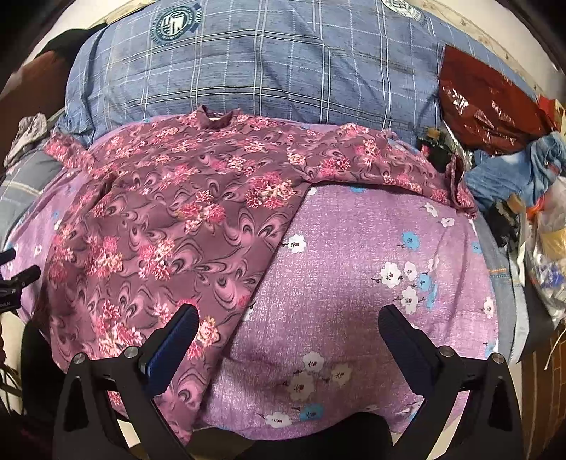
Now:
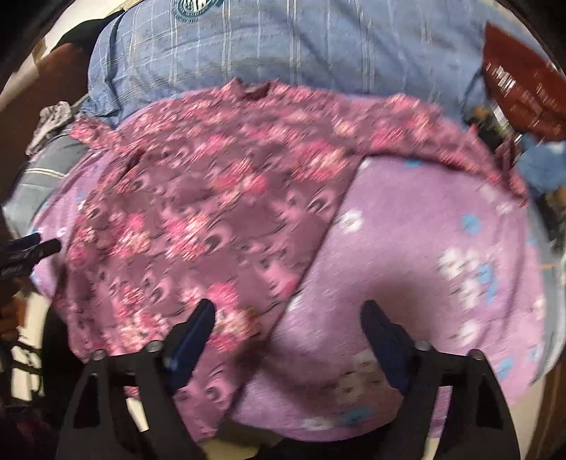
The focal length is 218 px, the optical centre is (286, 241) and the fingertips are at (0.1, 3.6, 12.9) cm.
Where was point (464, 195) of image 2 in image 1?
[407, 214]
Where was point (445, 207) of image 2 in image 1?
[387, 226]
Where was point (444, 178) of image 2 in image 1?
[388, 199]
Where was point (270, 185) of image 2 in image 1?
[228, 213]
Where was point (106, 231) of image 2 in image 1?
[84, 252]
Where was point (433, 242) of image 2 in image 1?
[374, 257]
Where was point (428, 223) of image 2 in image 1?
[370, 242]
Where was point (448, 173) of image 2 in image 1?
[392, 194]
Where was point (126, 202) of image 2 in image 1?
[101, 226]
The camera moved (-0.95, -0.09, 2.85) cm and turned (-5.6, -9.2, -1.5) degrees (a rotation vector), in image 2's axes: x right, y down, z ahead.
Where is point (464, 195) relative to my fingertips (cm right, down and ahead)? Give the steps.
In image 1: (407, 214)
Lens distortion: too large to triangulate
Depth ≈ 16.6 cm
Right of the camera ≈ 18.4 cm
Down from the camera ≈ -4.7 cm
From the fingertips = (right, down, depth) − fingertips = (18.4, -4.7, 16.6) − (0.1, 3.6, 12.9) = (18.3, -8.3, 3.7) cm
Between the fingers? no
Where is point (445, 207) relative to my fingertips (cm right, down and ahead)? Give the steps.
In image 1: (387, 226)
Lens distortion: too large to triangulate
Depth ≈ 16.3 cm
Right of the camera ≈ 14.8 cm
Down from the camera ≈ -3.1 cm
From the fingertips = (right, down, depth) − fingertips = (14.8, -3.1, 16.3) − (0.1, 3.6, 12.9) = (14.7, -6.7, 3.4) cm
Between the fingers? no
